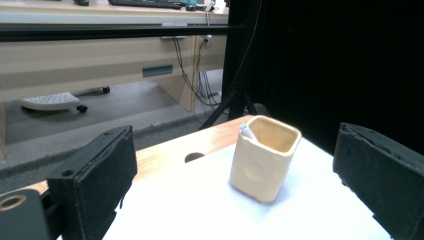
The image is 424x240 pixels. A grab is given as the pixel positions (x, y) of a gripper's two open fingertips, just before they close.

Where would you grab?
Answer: [[236, 138], [292, 165]]

